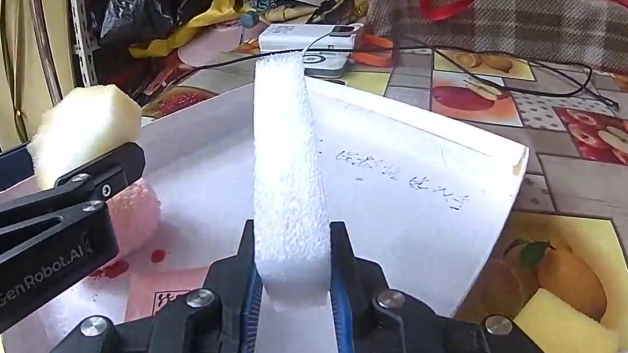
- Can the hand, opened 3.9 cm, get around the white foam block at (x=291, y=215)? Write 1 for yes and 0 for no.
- 1
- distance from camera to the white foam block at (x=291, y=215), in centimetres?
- 9.8 cm
